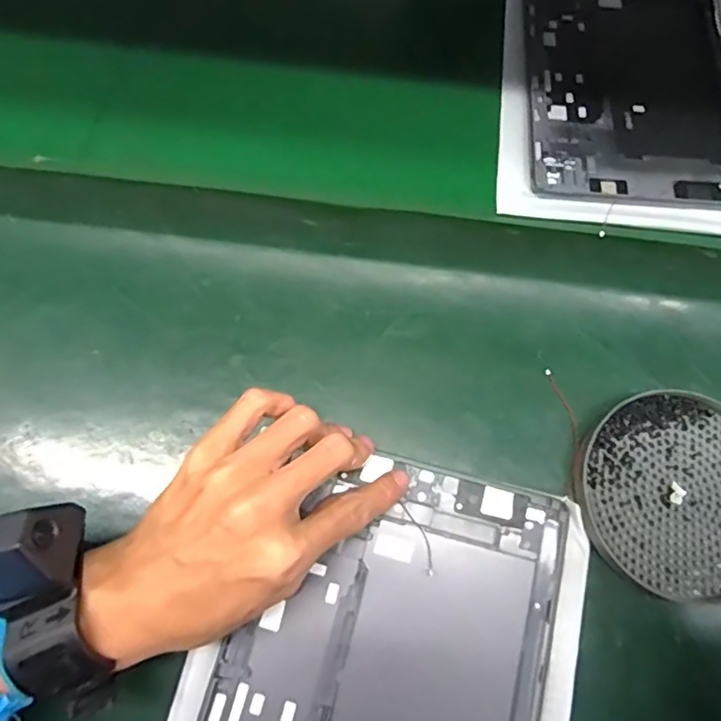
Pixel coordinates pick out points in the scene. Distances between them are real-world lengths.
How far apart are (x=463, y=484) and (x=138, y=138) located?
0.336 m

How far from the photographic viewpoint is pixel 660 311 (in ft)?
1.144

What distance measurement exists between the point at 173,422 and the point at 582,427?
249 millimetres

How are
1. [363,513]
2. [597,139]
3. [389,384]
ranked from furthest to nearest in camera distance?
[597,139]
[389,384]
[363,513]

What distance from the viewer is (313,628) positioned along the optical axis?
31.1 cm

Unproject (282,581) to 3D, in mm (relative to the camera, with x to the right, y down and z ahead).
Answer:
(-33, 95, 251)

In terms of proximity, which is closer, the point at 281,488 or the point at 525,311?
the point at 281,488

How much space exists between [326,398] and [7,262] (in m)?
0.233

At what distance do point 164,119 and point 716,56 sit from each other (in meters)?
0.443

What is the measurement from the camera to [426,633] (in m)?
0.308

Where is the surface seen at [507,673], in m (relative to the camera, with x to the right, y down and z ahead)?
(0.078, 0.163, 0.299)

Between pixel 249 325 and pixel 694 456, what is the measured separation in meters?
0.282

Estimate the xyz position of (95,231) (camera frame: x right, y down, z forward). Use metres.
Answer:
(-0.177, -0.088, 0.382)

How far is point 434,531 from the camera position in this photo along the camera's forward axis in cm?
31.9

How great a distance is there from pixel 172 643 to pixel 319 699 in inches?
3.30

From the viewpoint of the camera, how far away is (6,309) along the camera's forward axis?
14.70 inches

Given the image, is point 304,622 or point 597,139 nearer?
point 304,622

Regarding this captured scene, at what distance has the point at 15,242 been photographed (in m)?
0.385

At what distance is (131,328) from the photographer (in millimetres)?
365

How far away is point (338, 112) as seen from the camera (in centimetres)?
39.9

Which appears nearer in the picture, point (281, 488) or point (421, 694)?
point (281, 488)

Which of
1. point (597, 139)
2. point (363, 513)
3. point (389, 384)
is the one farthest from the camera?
point (597, 139)

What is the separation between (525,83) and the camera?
1.359 ft
